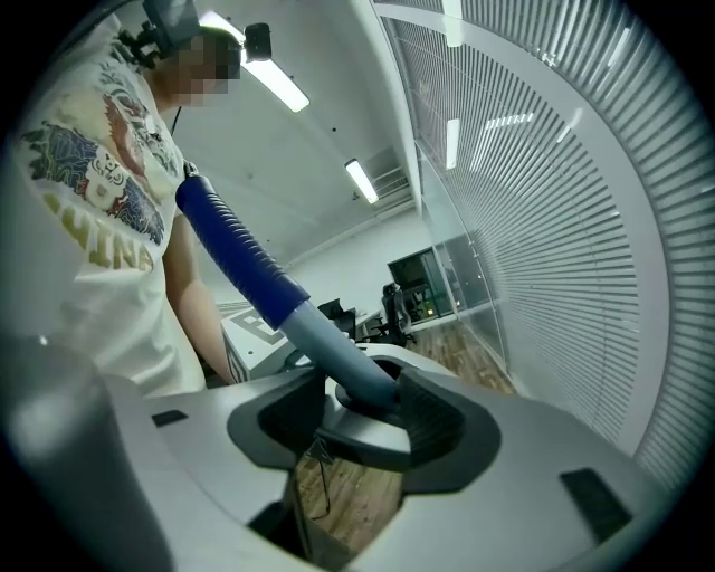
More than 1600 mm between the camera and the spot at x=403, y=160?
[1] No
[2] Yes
2

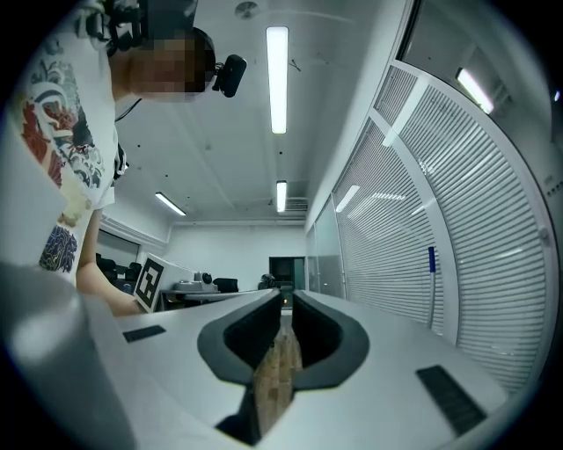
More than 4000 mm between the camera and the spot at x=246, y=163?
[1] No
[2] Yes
1

